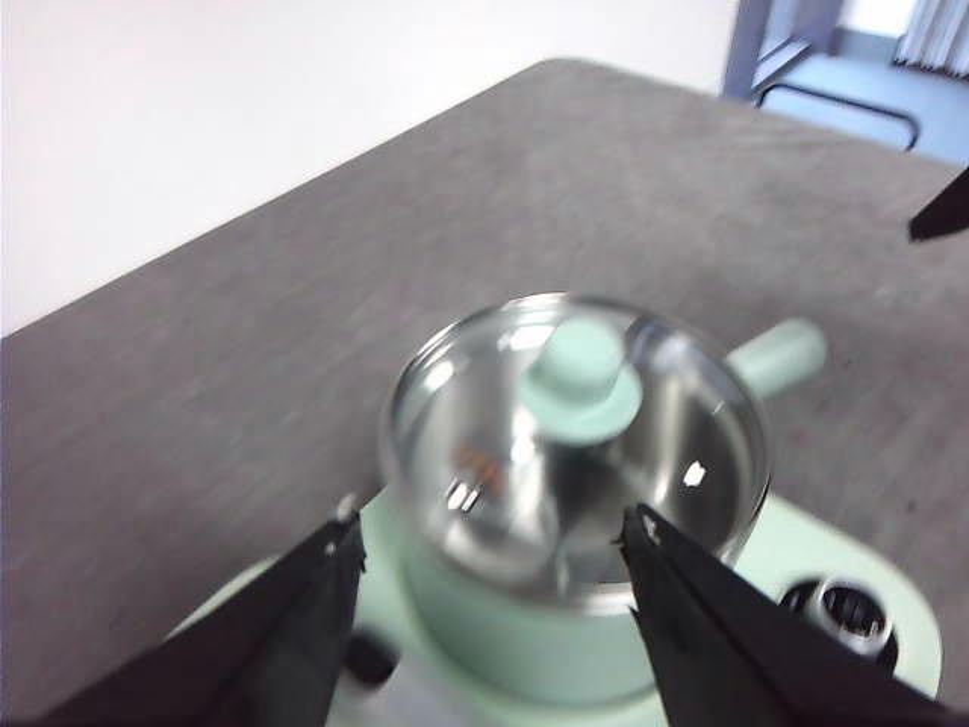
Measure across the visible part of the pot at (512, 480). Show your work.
Physical size ≈ 18.1 cm
Edges: (480, 676), (635, 309)
Size in pixels = √((635 - 480)² + (676 - 309)²) = 398 px
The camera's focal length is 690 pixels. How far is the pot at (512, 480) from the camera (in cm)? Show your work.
Depth = focal length × physical size / size in pixels = 690 × 18.1 / 398 = 31.4 cm
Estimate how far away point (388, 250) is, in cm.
63.1
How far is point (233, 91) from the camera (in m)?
0.618
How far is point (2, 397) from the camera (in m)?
0.506
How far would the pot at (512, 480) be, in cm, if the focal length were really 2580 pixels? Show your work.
Depth = focal length × physical size / size in pixels = 2580 × 18.1 / 398 = 117.3 cm
